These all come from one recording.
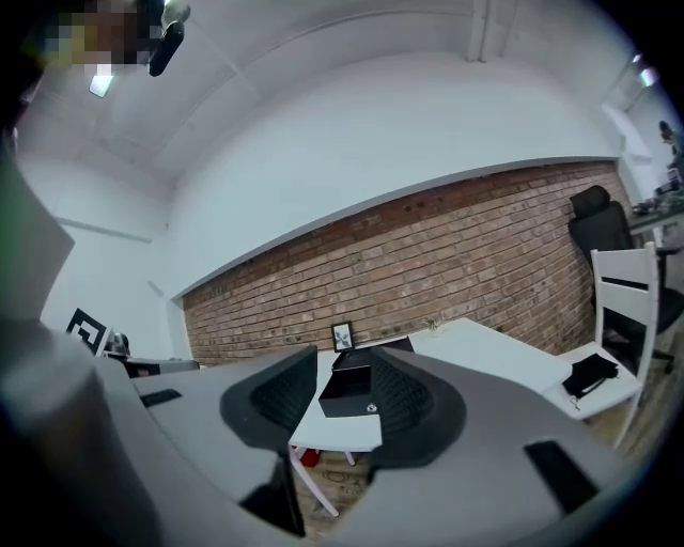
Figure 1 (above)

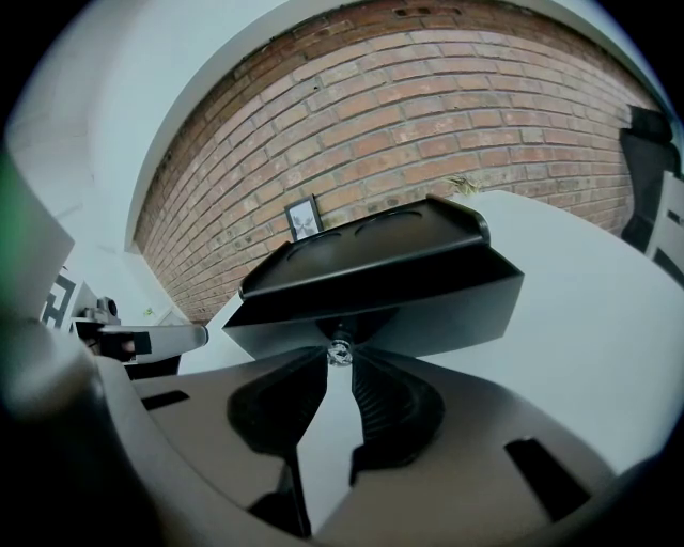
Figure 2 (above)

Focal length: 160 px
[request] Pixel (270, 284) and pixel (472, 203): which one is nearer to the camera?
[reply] pixel (270, 284)
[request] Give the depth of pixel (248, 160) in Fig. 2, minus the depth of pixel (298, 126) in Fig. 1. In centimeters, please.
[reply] -47.3
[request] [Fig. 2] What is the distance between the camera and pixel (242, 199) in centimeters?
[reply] 51.1
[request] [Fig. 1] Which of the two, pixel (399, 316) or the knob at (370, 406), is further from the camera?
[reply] pixel (399, 316)
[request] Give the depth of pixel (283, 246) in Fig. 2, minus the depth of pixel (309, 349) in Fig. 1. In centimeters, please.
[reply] 14.8
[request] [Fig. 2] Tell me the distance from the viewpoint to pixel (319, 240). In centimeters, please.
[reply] 22.0
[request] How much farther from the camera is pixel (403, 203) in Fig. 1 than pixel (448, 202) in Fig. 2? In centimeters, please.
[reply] 67.2
